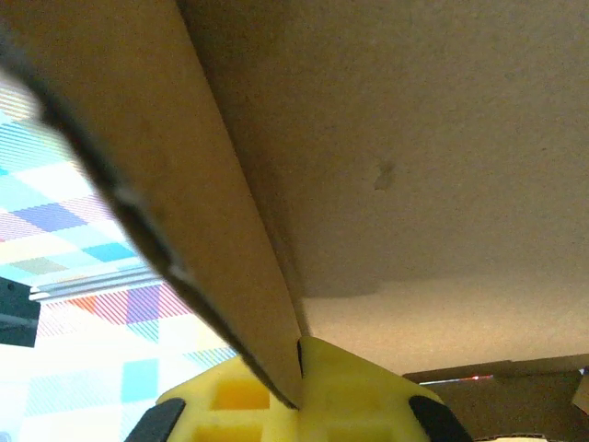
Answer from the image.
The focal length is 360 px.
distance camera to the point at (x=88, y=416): 79.4 cm
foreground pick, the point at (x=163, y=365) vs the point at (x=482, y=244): The point at (x=482, y=244)
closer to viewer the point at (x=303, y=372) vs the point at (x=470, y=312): The point at (x=303, y=372)
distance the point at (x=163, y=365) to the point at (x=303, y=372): 84.9 cm
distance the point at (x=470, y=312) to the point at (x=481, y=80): 9.5 cm
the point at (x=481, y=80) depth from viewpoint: 6.4 cm
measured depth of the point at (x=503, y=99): 6.7 cm
